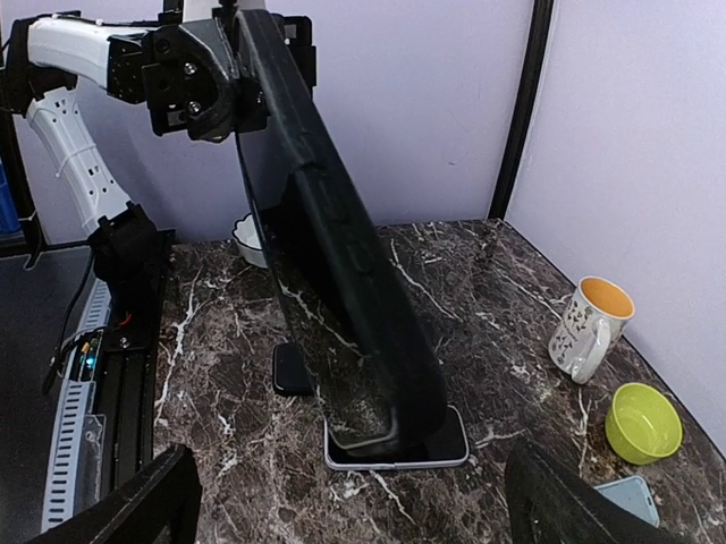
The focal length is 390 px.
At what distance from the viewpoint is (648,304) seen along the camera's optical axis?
52.6 cm

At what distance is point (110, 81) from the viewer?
268mm

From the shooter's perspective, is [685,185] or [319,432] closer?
[319,432]

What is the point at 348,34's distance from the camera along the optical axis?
58.4 cm

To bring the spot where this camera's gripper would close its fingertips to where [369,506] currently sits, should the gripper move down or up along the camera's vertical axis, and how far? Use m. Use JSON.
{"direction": "down", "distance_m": 0.170}

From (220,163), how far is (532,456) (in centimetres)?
67.8

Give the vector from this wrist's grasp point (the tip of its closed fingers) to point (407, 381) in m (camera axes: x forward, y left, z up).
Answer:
(-0.028, -0.009, 0.033)

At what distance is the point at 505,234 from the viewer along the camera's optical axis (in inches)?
31.04

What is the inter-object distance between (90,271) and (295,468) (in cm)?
48.8

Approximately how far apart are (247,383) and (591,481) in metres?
0.419

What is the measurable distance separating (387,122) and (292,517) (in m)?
0.658

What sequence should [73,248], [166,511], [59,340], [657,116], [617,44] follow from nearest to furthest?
[166,511]
[59,340]
[657,116]
[617,44]
[73,248]

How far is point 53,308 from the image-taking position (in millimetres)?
480

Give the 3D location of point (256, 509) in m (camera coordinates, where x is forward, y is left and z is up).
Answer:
(0.311, 0.089, -0.222)

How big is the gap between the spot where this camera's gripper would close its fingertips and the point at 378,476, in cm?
30.2

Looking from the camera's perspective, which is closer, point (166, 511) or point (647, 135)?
point (166, 511)

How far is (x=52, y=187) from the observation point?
22.02 inches

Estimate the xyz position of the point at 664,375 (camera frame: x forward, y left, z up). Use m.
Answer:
(0.490, -0.522, -0.172)

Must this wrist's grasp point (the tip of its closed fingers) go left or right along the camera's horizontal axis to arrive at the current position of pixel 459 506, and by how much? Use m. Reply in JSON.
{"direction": "right", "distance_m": 0.106}

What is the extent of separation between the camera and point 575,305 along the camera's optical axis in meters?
0.442

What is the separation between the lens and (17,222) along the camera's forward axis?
0.621 metres

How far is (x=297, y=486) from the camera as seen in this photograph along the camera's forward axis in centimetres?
33.6

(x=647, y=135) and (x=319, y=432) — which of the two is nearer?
(x=319, y=432)

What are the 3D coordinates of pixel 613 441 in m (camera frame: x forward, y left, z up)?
(0.359, -0.309, -0.200)

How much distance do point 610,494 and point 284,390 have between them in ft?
1.306

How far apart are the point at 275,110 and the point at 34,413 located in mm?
488

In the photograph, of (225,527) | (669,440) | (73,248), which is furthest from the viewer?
(73,248)
